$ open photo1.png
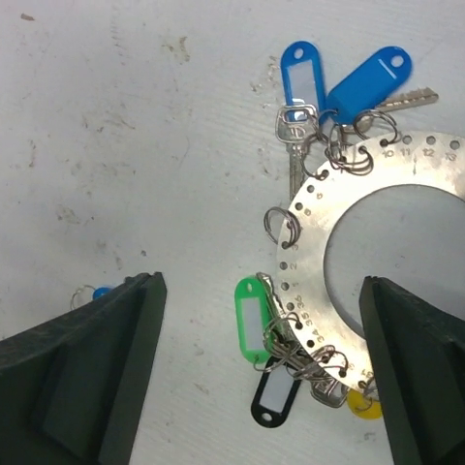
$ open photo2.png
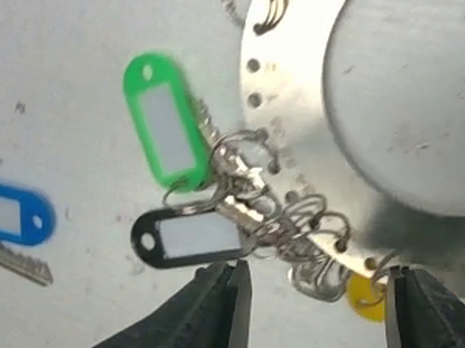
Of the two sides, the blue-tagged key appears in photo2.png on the left.
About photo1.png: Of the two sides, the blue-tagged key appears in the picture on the right.
